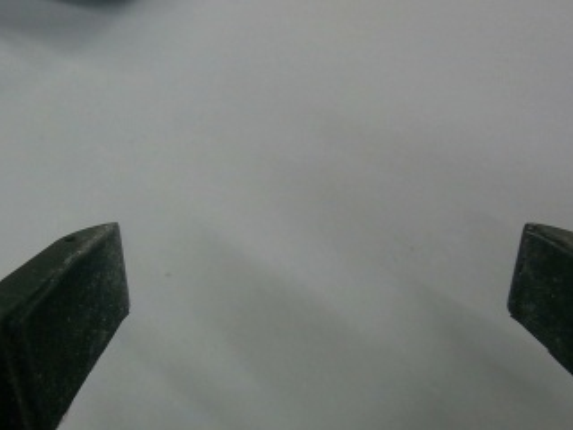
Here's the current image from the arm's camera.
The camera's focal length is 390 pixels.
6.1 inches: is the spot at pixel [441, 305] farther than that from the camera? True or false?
False
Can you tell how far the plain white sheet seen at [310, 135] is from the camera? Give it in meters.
0.150 meters
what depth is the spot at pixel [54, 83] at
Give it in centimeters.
18.3 centimeters
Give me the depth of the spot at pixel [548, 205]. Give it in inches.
4.9 inches
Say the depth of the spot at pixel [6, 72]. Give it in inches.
7.6 inches
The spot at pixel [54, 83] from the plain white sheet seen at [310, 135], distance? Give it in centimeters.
12.8 centimeters
